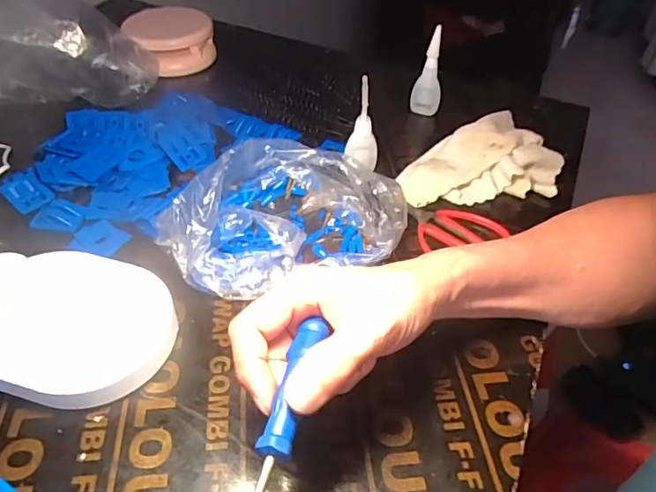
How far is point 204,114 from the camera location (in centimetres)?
61.5

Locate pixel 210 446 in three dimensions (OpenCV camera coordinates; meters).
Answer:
(-0.079, 0.134, 0.343)

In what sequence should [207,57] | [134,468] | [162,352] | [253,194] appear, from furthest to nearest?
[207,57] → [253,194] → [162,352] → [134,468]

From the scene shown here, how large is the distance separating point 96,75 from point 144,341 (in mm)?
401

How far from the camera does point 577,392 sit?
75.3cm

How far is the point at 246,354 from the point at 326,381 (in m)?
0.050

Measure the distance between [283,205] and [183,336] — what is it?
0.181 m

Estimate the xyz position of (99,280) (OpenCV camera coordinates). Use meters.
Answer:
(-0.184, 0.028, 0.412)

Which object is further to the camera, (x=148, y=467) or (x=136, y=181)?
(x=136, y=181)

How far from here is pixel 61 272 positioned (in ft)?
1.329

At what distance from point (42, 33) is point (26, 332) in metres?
0.345

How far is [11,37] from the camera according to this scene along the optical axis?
0.542 metres

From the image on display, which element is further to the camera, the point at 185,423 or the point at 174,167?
the point at 174,167

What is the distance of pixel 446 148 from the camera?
0.564 meters

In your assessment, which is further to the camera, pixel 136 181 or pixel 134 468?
pixel 136 181

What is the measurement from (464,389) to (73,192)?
1.368 ft

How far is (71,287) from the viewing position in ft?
1.322

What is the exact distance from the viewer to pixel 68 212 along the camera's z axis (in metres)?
0.493

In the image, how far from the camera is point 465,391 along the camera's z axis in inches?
15.01

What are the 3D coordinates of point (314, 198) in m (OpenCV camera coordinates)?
(-0.014, -0.047, 0.515)

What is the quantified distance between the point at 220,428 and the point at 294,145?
0.288m

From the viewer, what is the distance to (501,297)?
0.380m

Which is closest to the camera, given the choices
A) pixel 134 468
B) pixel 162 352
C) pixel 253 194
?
pixel 134 468
